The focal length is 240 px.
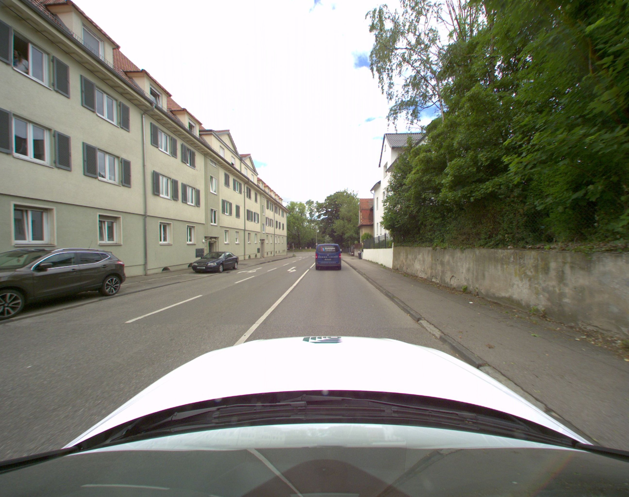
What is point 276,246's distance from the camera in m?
47.3

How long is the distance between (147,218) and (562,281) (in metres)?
17.4

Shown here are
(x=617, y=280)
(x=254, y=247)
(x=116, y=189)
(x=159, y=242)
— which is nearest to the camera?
(x=617, y=280)

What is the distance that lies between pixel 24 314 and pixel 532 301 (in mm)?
11893

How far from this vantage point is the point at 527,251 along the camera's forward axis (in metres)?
5.20

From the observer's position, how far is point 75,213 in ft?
32.2

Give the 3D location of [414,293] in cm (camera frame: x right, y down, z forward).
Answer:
(303, 146, 747)

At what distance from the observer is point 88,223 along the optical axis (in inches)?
409

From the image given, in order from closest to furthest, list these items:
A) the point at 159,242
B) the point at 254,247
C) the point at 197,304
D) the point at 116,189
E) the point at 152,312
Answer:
1. the point at 152,312
2. the point at 197,304
3. the point at 116,189
4. the point at 159,242
5. the point at 254,247

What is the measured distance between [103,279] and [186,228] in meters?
10.9

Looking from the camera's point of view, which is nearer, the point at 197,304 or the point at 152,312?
the point at 152,312

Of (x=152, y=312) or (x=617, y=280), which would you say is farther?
(x=152, y=312)

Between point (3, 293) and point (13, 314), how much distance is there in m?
0.55

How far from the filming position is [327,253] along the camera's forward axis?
1604 cm

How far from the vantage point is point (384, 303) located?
6.70m

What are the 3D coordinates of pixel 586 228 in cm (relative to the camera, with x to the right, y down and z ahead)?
(509, -34, 448)

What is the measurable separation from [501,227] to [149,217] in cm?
1675

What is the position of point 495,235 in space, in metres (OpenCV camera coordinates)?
(4.83, -0.32, 6.45)

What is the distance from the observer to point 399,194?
13293 mm

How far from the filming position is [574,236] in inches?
187

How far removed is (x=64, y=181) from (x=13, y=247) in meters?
3.02

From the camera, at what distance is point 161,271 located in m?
15.1
